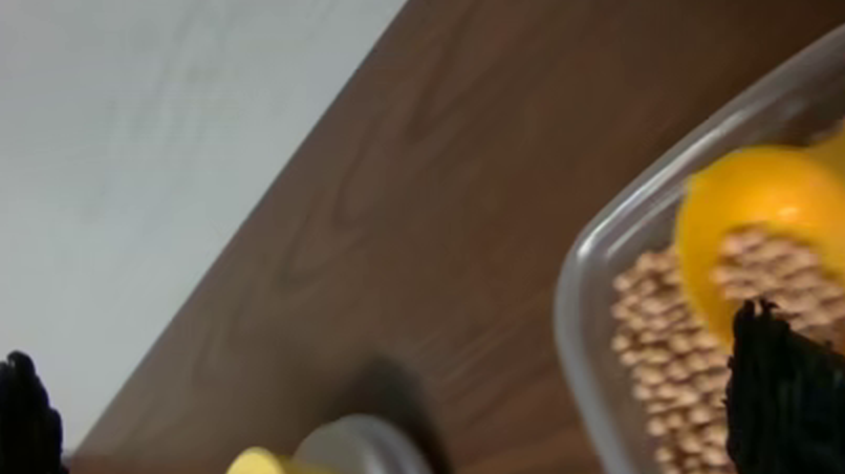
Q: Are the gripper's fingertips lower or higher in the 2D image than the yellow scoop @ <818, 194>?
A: Lower
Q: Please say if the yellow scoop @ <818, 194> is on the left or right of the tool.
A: Right
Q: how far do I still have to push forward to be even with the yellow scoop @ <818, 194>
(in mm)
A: 98 millimetres
